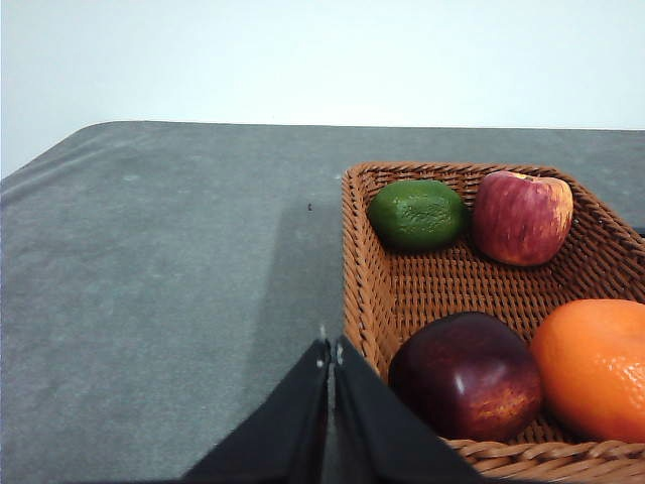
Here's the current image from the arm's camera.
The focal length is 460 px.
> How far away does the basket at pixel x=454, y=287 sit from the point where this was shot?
Around 34.3cm.
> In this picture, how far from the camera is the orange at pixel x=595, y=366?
Around 20.6cm.
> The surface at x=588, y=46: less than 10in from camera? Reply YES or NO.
NO.
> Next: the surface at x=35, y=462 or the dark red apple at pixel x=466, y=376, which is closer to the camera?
The dark red apple at pixel x=466, y=376.
